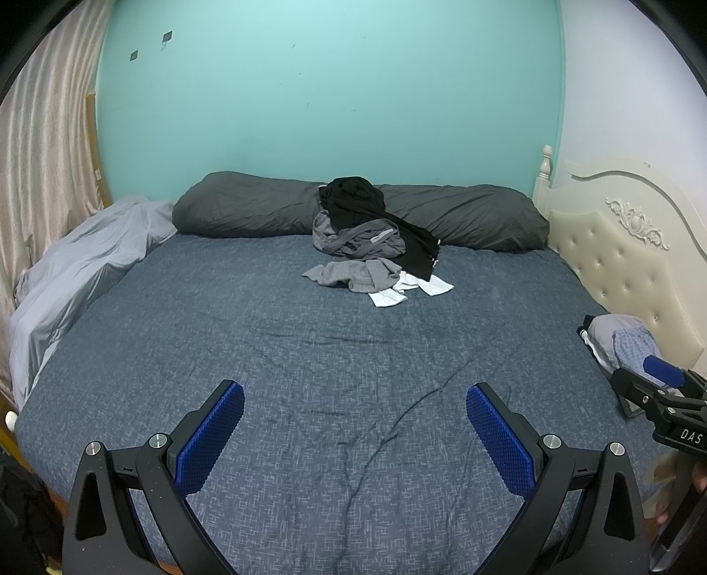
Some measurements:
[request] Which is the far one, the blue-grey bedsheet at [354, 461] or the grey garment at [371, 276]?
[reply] the grey garment
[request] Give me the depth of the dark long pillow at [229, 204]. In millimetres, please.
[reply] 1041 mm
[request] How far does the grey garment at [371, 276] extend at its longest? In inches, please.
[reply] 11.4 in
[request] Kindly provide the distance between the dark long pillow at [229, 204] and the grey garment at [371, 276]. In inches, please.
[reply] 28.0 in
